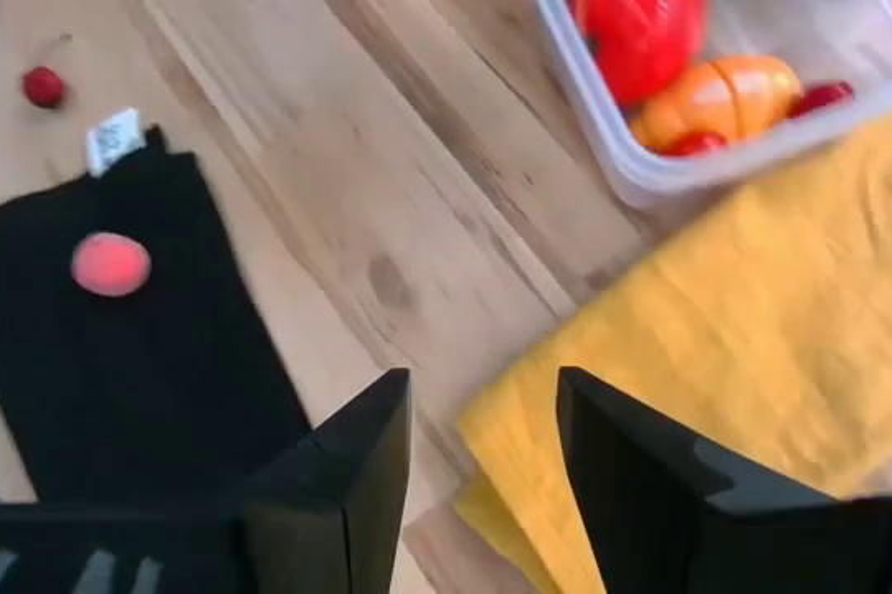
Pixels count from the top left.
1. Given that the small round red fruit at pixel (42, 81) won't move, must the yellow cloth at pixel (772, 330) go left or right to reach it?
Left
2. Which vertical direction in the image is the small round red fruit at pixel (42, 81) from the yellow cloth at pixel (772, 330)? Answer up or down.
Up
